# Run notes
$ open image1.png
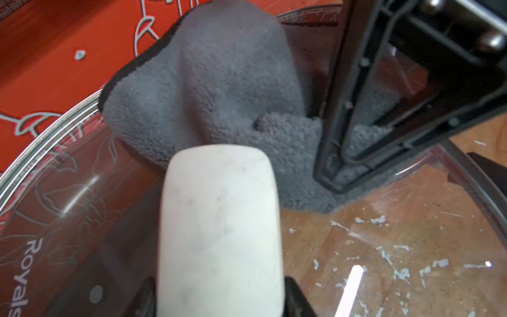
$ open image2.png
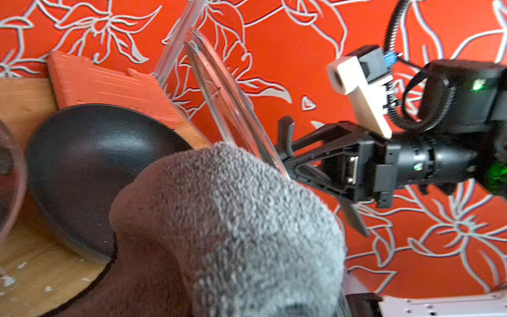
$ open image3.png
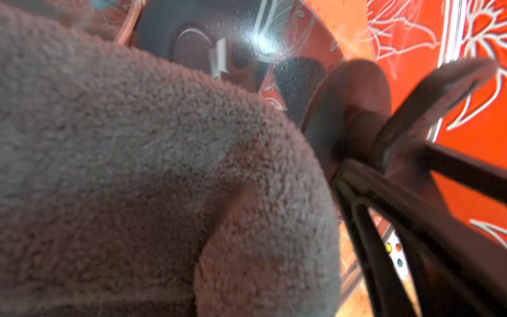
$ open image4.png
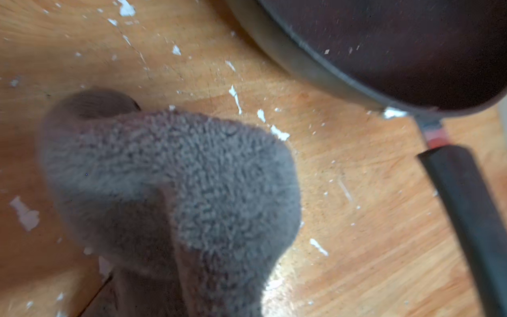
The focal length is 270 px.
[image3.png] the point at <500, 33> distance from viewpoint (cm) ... 51.0
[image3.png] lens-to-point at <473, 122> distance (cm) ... 55.2
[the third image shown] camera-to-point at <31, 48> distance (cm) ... 5.1
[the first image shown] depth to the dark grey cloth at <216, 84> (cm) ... 12.0
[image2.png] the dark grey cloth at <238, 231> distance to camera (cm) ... 7.1
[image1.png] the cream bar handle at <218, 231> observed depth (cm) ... 8.3
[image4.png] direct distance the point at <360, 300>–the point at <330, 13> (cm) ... 23.6
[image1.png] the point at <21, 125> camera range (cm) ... 40.4
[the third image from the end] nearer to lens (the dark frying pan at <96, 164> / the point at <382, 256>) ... dark frying pan at <96, 164>
